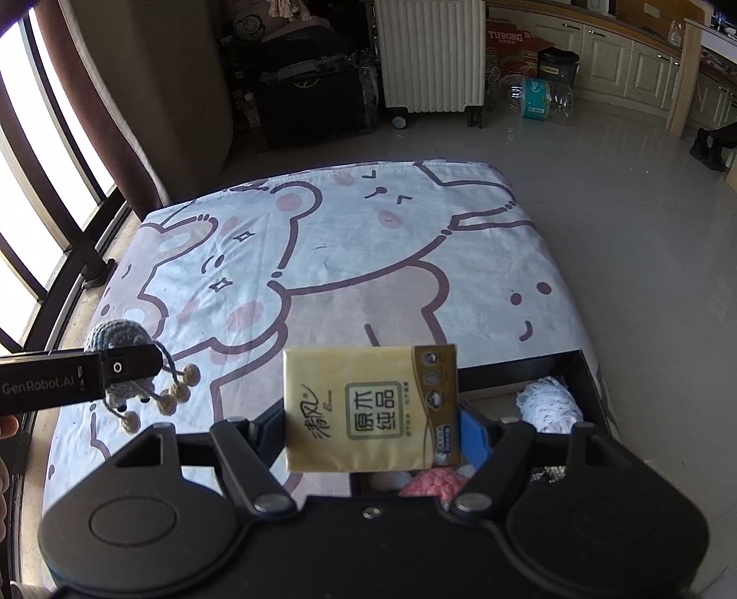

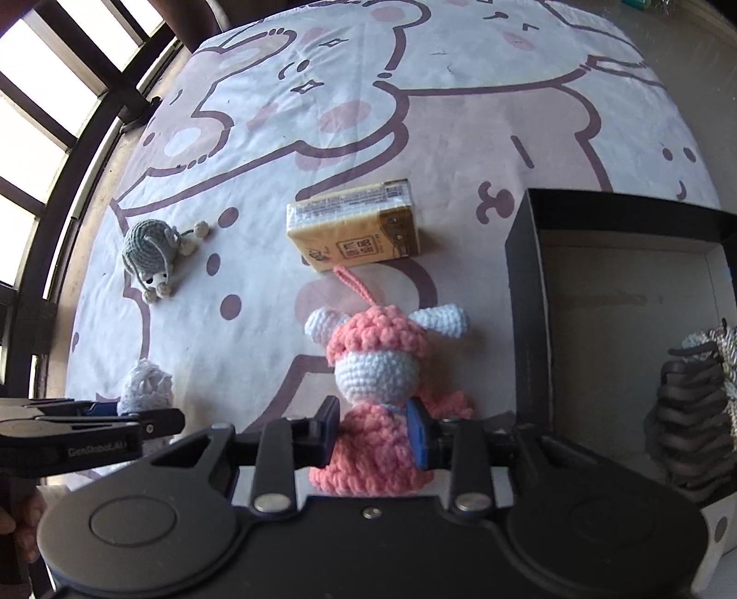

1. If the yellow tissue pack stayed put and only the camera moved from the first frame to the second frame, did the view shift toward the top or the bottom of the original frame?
The bottom.
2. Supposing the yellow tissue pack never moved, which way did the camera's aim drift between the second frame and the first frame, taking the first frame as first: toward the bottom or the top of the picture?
The bottom.
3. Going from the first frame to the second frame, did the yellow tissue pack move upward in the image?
Yes.
